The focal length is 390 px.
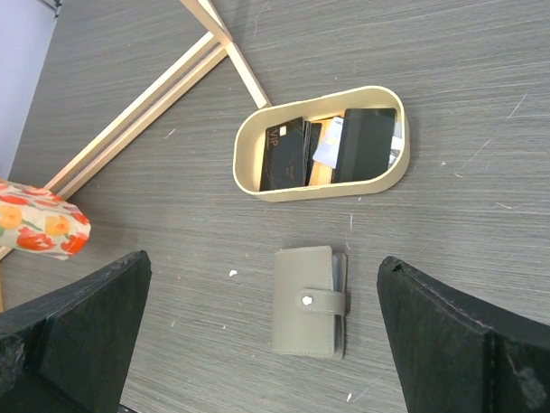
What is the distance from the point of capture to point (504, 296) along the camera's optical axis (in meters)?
0.33

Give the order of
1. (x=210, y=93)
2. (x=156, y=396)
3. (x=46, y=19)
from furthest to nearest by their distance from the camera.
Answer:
(x=46, y=19) > (x=210, y=93) > (x=156, y=396)

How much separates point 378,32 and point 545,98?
0.19 metres

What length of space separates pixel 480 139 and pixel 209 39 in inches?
14.02

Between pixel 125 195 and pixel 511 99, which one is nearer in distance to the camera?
pixel 511 99

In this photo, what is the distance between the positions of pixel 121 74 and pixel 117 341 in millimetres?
651

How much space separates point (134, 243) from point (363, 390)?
1.196 ft

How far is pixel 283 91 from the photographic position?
494 millimetres

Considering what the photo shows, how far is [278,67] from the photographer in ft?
1.66

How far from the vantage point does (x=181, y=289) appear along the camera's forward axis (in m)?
0.49

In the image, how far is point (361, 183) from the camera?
36.9 cm

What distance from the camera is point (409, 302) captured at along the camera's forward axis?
0.12 metres

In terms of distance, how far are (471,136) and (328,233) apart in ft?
0.55

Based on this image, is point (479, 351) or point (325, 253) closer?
point (479, 351)

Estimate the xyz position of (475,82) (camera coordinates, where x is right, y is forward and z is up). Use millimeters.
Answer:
(195, 383, 120)

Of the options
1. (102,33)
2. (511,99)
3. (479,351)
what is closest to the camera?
(479,351)

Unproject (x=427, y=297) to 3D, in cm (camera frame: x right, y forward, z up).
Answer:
(4.0, 10.3, -2.4)

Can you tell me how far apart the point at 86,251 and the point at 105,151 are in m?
0.16

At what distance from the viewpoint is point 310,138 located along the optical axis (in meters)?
0.44

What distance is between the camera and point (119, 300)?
0.12 meters

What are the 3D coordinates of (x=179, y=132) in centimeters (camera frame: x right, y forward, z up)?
(-13.9, 56.5, 10.7)

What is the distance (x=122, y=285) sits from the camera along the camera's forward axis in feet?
0.40
